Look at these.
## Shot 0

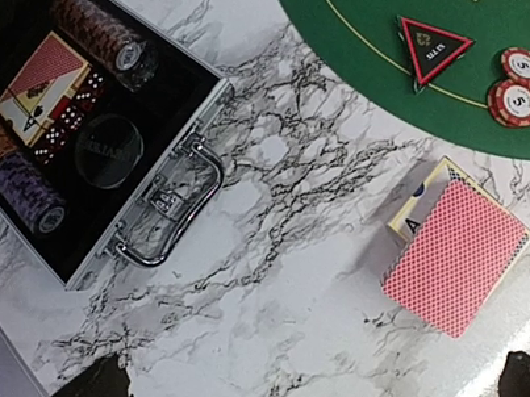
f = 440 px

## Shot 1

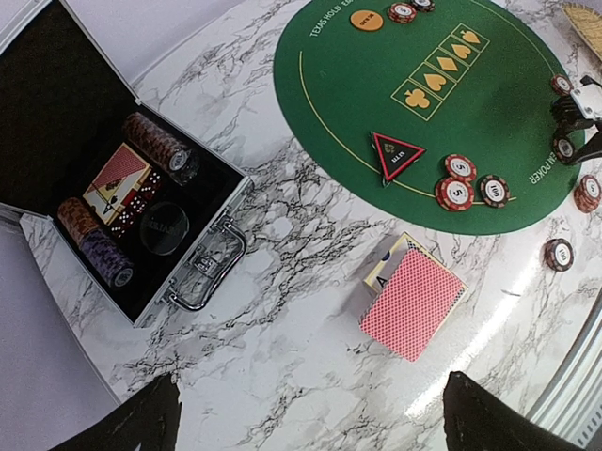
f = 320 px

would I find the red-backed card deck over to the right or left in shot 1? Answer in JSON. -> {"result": "right"}
